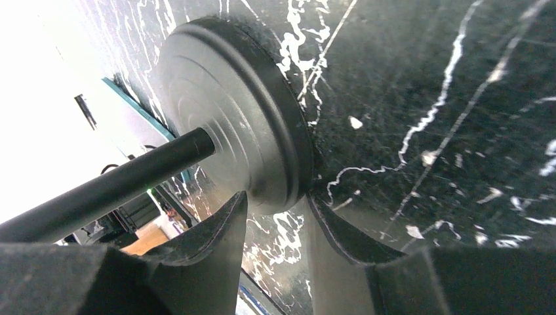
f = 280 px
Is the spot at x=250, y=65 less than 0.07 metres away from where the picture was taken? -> No.
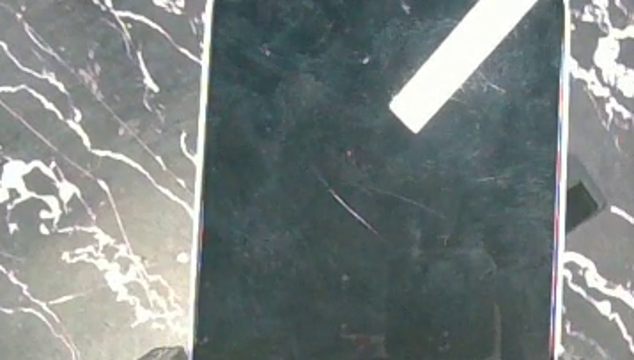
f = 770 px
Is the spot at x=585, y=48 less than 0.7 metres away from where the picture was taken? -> Yes.
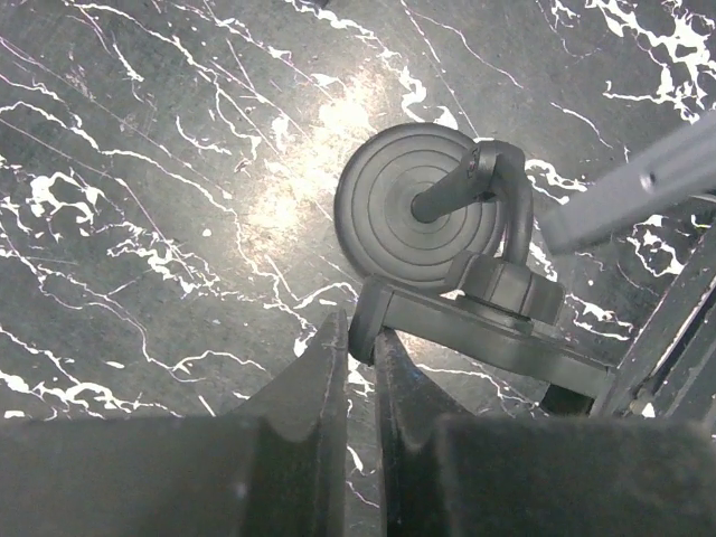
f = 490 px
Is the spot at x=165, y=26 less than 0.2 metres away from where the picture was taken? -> No.
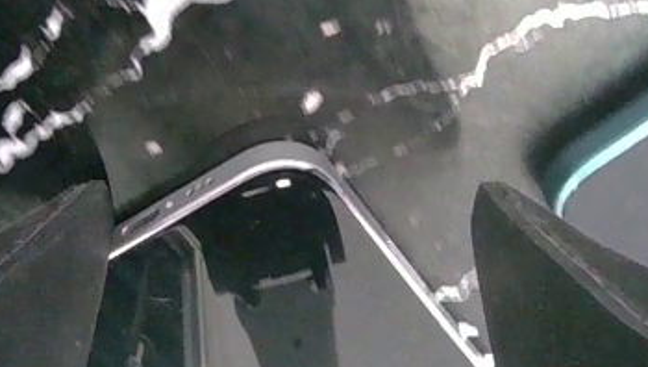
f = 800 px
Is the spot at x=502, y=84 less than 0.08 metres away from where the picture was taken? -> No.
